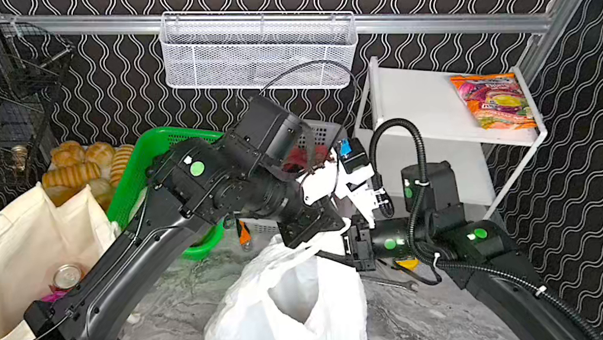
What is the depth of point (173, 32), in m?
0.937
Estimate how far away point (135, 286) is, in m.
0.447
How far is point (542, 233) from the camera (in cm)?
98.3
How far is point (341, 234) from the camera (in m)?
0.640
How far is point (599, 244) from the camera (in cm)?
81.0
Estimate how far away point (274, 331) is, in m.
0.684
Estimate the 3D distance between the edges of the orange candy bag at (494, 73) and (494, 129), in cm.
14.3
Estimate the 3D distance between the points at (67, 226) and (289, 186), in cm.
45.2
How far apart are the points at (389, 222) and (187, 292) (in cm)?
50.1
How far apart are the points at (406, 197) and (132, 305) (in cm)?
38.8
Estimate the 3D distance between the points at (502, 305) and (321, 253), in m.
0.248
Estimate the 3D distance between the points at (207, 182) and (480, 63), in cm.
90.9
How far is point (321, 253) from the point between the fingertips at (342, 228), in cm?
7.1
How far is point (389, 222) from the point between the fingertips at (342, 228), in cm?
7.3
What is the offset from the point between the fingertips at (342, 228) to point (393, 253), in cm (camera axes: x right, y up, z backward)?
7.4, -3.7, -1.0
